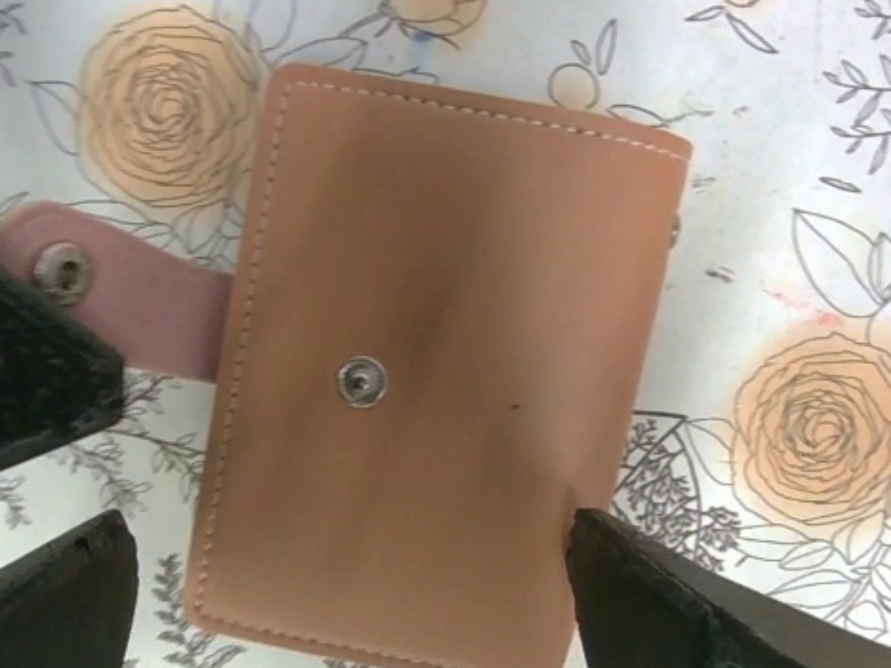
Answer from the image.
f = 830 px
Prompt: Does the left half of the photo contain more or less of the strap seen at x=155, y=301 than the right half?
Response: more

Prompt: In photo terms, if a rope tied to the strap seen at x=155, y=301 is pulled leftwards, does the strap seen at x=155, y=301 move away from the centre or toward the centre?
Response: away from the centre

